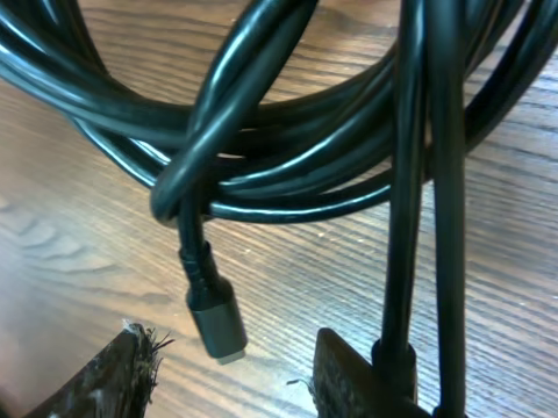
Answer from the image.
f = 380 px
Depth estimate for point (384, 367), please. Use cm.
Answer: 7.5 cm or so.
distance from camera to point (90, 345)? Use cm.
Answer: Its depth is about 25.4 cm.
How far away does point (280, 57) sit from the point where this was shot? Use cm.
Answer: Point (280, 57) sits about 6.1 cm away.
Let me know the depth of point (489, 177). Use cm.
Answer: Estimated at 13.6 cm.
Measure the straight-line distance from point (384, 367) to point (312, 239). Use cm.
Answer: Best guess: 9.5 cm.
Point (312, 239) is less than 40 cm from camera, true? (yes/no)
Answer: yes
